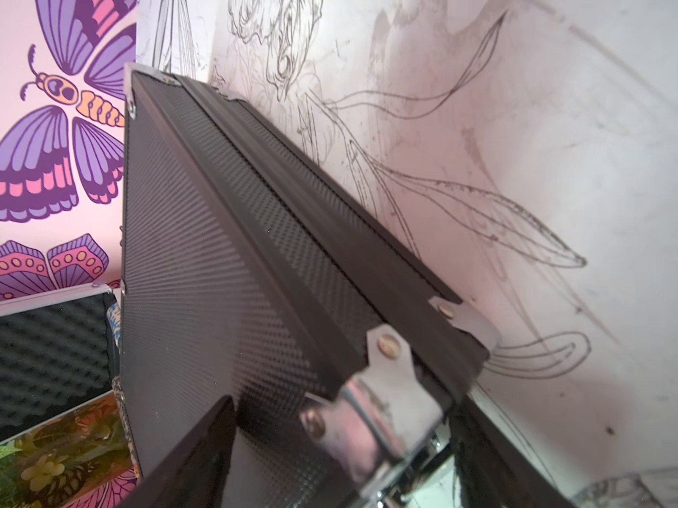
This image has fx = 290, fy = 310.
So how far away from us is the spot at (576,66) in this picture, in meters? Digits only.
0.073
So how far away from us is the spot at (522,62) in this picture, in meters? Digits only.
0.081
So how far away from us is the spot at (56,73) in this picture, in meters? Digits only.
0.349
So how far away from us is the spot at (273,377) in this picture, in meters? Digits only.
0.076
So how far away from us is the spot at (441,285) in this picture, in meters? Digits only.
0.101
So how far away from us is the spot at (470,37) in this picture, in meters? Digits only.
0.090
